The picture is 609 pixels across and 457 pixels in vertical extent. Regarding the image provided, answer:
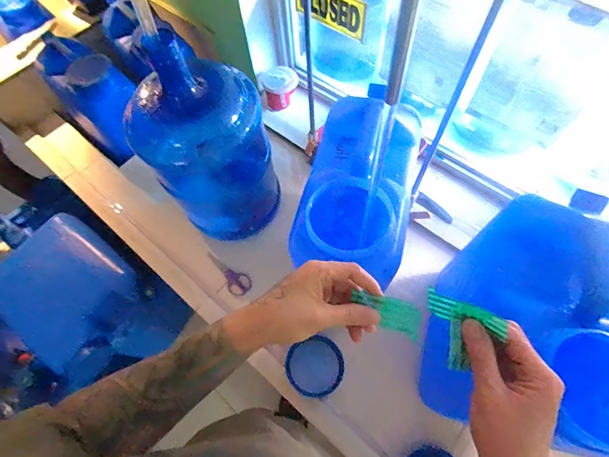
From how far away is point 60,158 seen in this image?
1.185m

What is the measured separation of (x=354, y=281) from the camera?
331 millimetres

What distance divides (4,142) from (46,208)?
0.256 m

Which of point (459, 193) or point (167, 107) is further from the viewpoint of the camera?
point (459, 193)

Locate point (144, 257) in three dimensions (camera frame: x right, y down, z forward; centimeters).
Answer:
(-49.2, 8.8, 102.6)

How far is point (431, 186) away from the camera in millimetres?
913

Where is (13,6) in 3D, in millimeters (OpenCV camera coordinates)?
(-932, -712, 1070)

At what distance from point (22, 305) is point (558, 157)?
5.263ft

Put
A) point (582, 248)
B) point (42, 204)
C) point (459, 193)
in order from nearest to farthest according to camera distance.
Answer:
point (582, 248)
point (459, 193)
point (42, 204)

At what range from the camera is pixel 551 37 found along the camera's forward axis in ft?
1.888

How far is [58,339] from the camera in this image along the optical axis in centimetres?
105.6

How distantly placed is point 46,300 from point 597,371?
1.335 m

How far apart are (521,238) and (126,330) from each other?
1.080 meters

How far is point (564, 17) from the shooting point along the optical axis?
0.550m

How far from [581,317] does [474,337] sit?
0.705 feet

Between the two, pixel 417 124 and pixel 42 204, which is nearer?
pixel 417 124

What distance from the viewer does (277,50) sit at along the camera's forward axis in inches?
41.69

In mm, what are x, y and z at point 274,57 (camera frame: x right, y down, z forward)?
(-96, -550, 1074)

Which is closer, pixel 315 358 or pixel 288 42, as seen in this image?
pixel 315 358

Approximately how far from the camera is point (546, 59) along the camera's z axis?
1.982ft

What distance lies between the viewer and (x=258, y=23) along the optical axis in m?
0.959

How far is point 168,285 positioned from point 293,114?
2.269 feet

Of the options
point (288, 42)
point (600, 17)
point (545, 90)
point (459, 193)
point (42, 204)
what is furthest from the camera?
point (42, 204)
